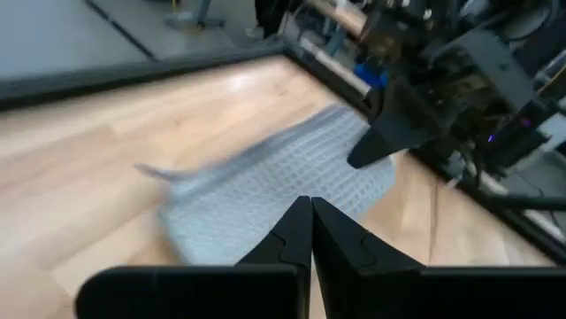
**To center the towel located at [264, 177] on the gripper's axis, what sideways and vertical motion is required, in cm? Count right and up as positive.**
(-2.7, -3.5)

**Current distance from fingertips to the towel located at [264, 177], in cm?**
12.4

